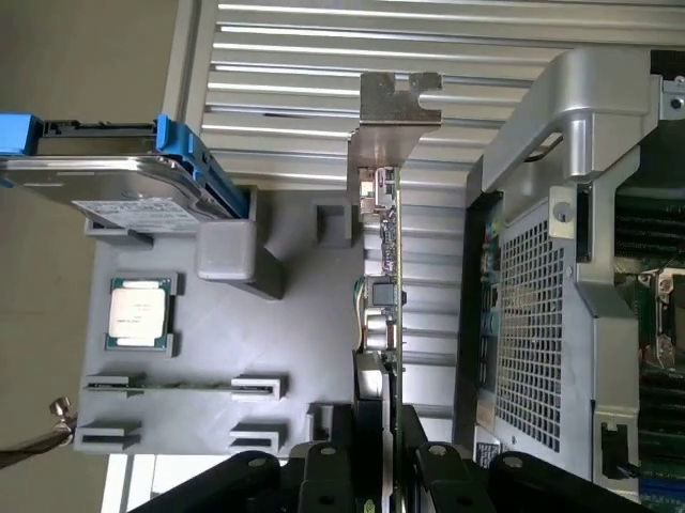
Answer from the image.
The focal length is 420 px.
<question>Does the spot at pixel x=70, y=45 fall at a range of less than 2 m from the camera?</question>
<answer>Yep</answer>
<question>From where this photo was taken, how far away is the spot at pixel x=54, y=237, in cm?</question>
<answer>125.5 cm</answer>
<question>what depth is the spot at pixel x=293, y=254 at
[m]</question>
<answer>0.337 m</answer>
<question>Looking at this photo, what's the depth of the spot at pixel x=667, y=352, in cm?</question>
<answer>30.1 cm</answer>
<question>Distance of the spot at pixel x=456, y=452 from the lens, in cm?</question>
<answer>10.0 cm</answer>
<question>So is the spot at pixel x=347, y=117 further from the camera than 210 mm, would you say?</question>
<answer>Yep</answer>
